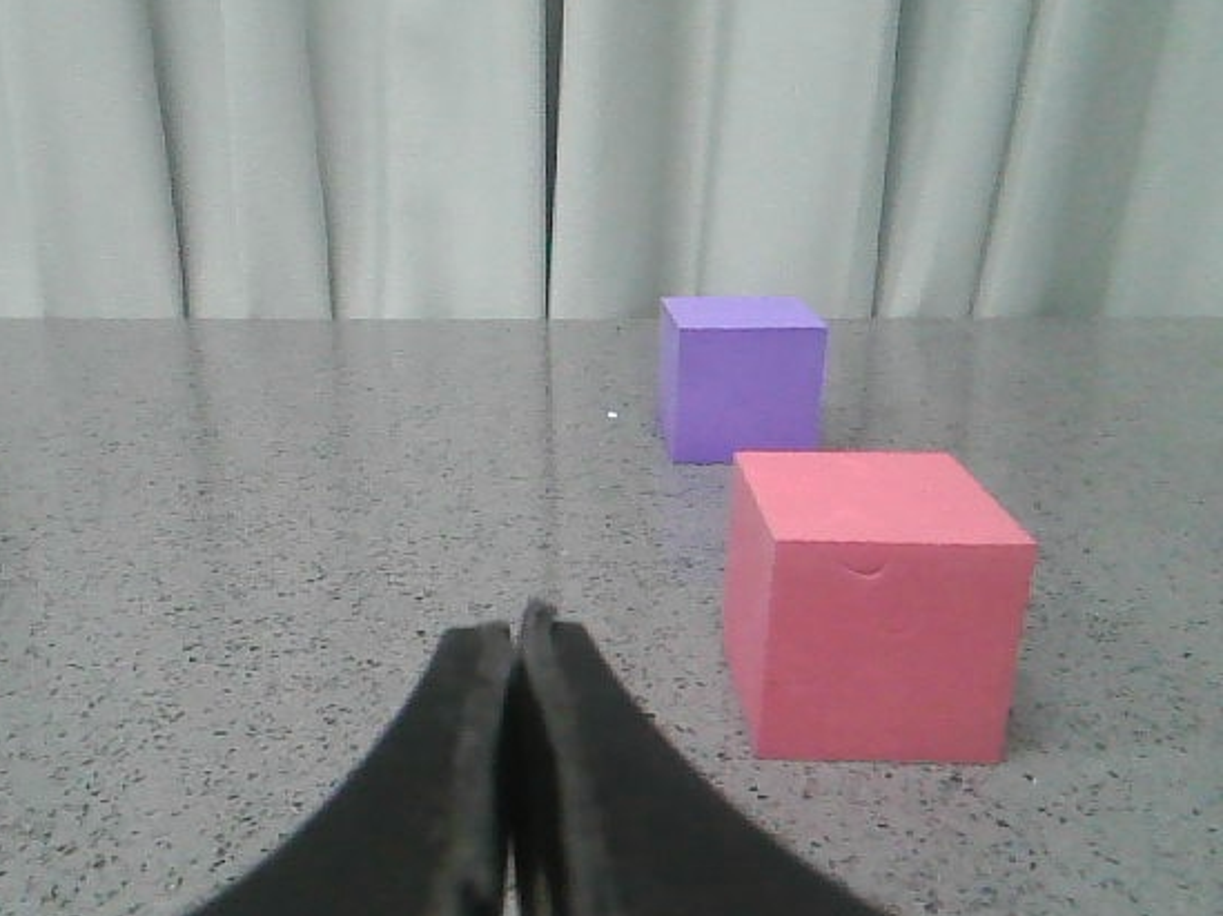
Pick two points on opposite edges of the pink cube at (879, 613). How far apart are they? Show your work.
Actual size ≈ 8.1 cm
Opposite edges: (879, 453), (879, 758)
Size in the image = 758 - 453 = 305 px
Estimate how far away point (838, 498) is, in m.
0.278
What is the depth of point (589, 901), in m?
0.069
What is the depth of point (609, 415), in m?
0.534
